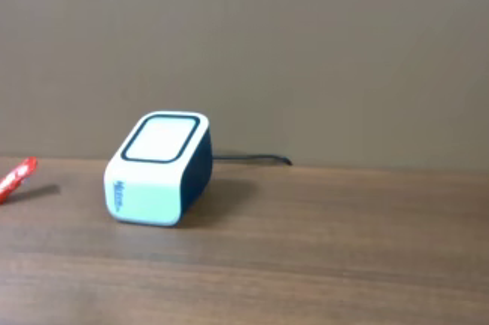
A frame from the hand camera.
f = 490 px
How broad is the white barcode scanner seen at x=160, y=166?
112 mm.
